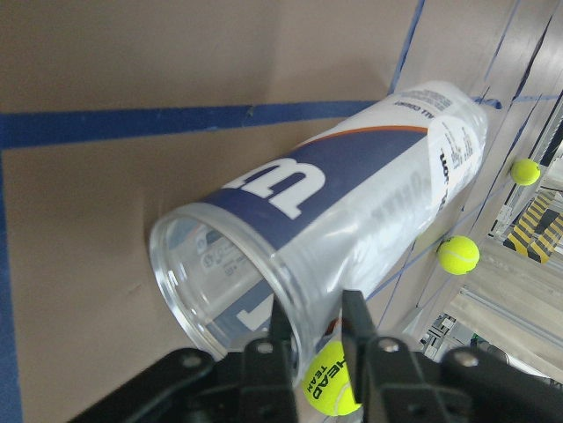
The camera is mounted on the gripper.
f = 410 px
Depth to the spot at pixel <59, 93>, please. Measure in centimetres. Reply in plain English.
The range from the camera to the spot at pixel <59, 93> is 11.4 cm.
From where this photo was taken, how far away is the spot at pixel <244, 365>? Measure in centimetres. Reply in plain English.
From the viewpoint of this photo, the spot at pixel <244, 365> is 10.3 cm away.
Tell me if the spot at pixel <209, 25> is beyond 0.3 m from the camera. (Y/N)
N
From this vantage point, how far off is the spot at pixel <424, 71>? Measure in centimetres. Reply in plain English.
Along the camera's viewing axis, the spot at pixel <424, 71> is 31.1 cm out.
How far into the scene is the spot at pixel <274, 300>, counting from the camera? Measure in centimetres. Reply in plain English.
The estimated depth of the spot at pixel <274, 300> from the camera is 14.2 cm.
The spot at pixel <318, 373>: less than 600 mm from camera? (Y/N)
Y
